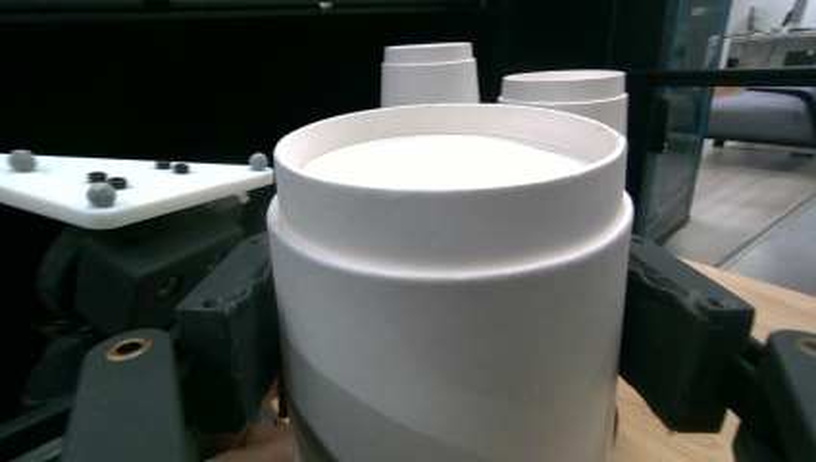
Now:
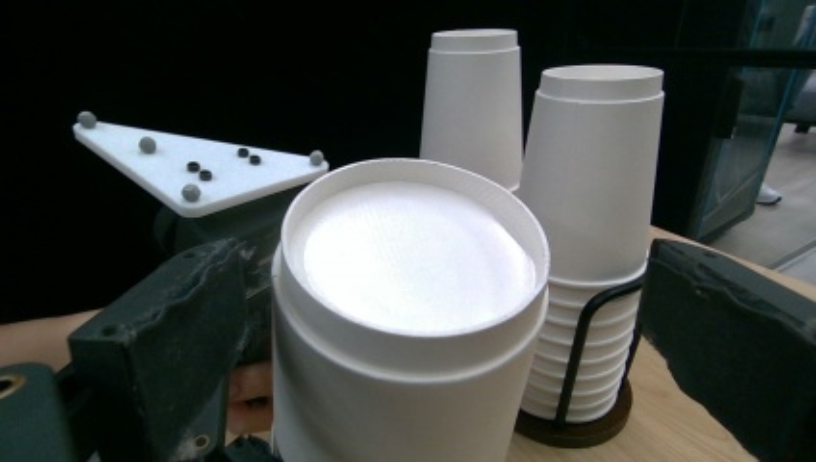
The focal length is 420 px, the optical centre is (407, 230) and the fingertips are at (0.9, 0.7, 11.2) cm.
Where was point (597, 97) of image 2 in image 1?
[563, 98]
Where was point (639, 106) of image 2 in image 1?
[605, 106]
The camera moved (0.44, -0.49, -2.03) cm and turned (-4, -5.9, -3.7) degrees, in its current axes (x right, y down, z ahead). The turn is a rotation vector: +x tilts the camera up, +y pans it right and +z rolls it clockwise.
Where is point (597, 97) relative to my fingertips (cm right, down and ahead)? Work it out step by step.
Same point in image 1: (563, 98)
Lens distortion: small
With the camera's turn undone = (563, 98) rotated by (4, 5.9, 3.7) degrees = (629, 71)
Shift in x = 629 − 597 = 32 px
Pixels from centre = 629 − 407 = 222 px
Depth = (focal length × move right − pixels from centre × move ahead) ÷ shift = (420 × 0.44 − 222 × (-2.03)) ÷ 32 = (184.8 − (-450.66)) ÷ 32 = 635.46 ÷ 32 = 19.9 cm
Right of the camera = (x − centre x) × depth ÷ focal length = (597 − 407) × 19.9 ÷ 420 = 9.0 cm
Down from the camera = (y − centre y) × depth ÷ focal length = (97 − 230) × 19.9 ÷ 420 = -6.3 cm
Offset = (right, down, depth) − fingertips = (9.0, -6.3, 19.9) − (0.9, 0.7, 11.2) = (8.1, -7.0, 8.7) cm
Between the fingers? no
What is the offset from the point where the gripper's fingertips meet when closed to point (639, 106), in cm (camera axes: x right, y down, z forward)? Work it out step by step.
Same point in image 1: (605, 106)
Lens distortion: small
With the camera's turn undone = (605, 106) rotated by (4, 5.9, 3.7) degrees = (676, 81)
Shift in x = 676 − 639 = 37 px
Pixels from centre = 676 − 407 = 269 px
Depth = (focal length × move right − pixels from centre × move ahead) ÷ shift = (420 × 0.44 − 269 × (-2.03)) ÷ 37 = (184.8 − (-546.07)) ÷ 37 = 730.87 ÷ 37 = 19.8 cm
Right of the camera ≈ 11.1 cm
Down from the camera ≈ -5.9 cm
Offset = (right, down, depth) − fingertips = (11.1, -5.9, 19.8) − (0.9, 0.7, 11.2) = (10.2, -6.6, 8.6) cm
Between the fingers? no
